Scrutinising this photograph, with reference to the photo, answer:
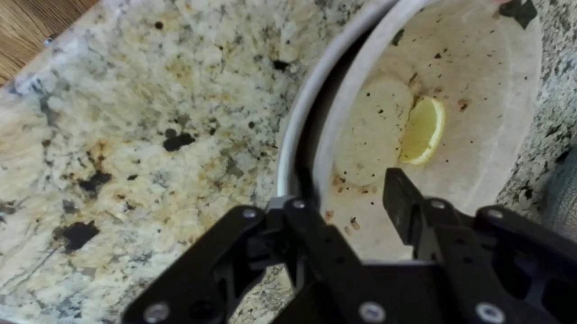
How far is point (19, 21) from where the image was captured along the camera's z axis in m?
0.841

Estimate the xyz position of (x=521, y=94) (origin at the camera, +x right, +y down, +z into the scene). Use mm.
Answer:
(162, -48, 232)

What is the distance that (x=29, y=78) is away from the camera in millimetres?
156

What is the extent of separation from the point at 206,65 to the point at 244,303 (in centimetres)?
19.5

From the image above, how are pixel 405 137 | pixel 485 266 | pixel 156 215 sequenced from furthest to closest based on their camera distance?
pixel 405 137, pixel 156 215, pixel 485 266

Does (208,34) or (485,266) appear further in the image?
(208,34)

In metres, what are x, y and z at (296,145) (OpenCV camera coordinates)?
(0.003, -0.009, 0.163)

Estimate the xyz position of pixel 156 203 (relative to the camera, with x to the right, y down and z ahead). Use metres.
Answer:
(-0.083, 0.025, 0.205)

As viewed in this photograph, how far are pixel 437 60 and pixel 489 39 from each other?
1.32 inches

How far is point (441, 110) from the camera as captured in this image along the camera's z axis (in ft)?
0.778

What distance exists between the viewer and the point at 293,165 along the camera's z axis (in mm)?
166

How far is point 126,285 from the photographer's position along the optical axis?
21.9cm

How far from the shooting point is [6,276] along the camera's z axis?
183 millimetres

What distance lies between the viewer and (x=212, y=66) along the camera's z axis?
0.186 m

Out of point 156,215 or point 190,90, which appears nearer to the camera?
point 190,90

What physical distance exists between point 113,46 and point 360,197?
19.6 cm

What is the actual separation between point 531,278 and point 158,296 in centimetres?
11.3

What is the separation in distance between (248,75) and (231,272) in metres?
0.130

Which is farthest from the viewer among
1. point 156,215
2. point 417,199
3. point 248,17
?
point 156,215

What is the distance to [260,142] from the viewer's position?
220mm

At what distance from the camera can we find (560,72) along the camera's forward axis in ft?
1.132

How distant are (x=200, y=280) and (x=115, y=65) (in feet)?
0.422

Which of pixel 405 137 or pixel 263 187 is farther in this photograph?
pixel 405 137
